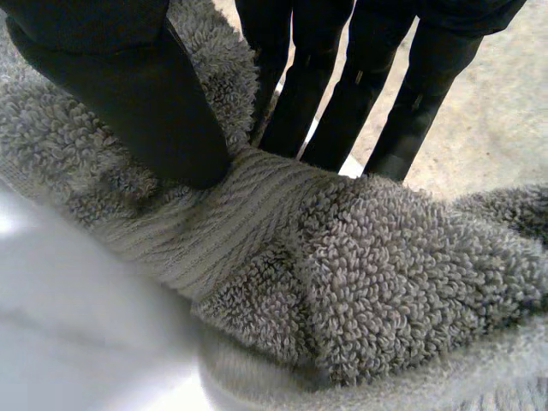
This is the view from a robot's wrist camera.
In this photo, of the spot at pixel (468,103) and the spot at pixel (141,376), the more distant one is the spot at pixel (468,103).
Along the camera's viewing axis, the spot at pixel (66,318) is 96 mm out.
The actual distance between the spot at pixel (167,396) and the spot at pixel (97,245) is close to 55 mm.
In camera coordinates, the spot at pixel (167,396) has a depth of 99 mm.
Looking at the spot at pixel (97,245) and the spot at pixel (87,330), the one further back is the spot at pixel (97,245).
The spot at pixel (144,381) appears at a camera distance of 98 mm.
